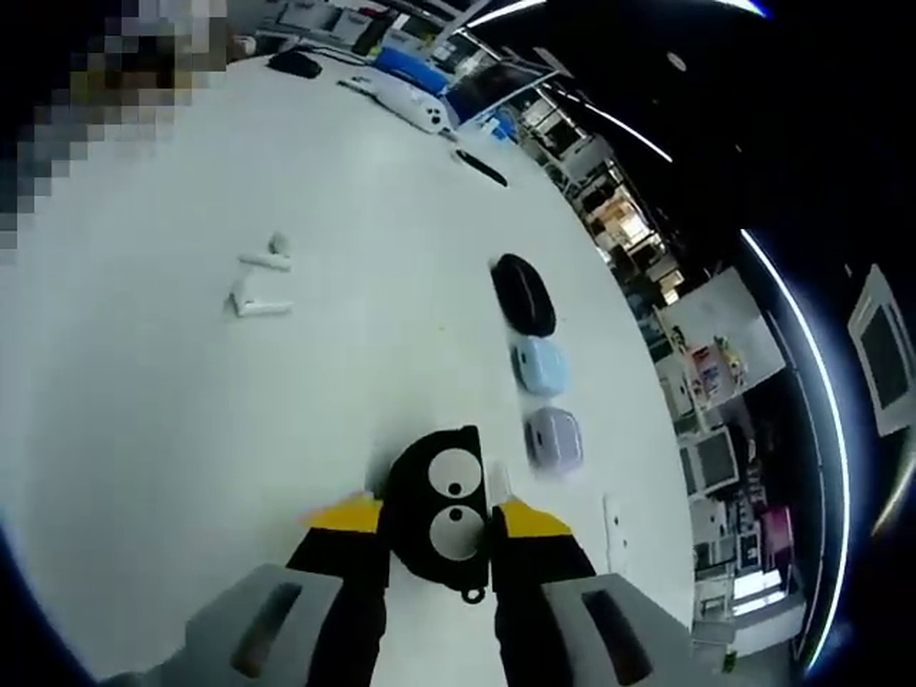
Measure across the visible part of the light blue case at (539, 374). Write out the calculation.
Real size ≈ 4.8 cm
Edge pixels: (539, 338), (539, 397)
Apparent size = 397 - 338 = 59 px
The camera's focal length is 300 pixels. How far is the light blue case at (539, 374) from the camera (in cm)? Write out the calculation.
Distance from the camera = focal length × real size / apparent size = 300 × 4.8 / 59 = 24.4 cm
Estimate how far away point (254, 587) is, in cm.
4.5
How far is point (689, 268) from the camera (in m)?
3.914
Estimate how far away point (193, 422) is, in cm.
8.6
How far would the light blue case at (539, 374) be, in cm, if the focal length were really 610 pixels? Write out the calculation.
Distance from the camera = focal length × real size / apparent size = 610 × 4.8 / 59 = 49.6 cm
